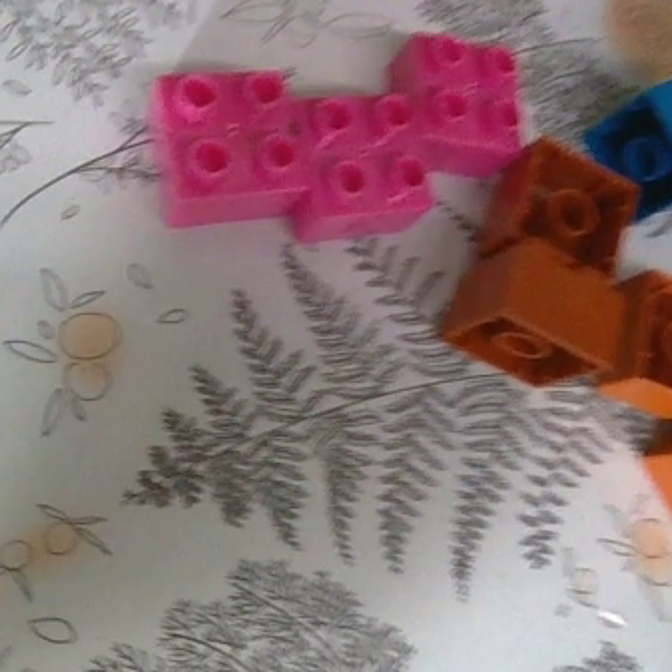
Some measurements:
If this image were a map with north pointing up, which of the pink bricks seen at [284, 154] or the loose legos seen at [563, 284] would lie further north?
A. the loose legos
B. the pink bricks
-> B
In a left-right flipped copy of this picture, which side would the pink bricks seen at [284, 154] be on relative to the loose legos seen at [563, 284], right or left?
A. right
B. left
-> A
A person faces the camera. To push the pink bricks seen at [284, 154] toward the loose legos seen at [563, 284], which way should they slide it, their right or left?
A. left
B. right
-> A
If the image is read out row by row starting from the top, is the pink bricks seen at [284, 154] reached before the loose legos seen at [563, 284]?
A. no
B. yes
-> B
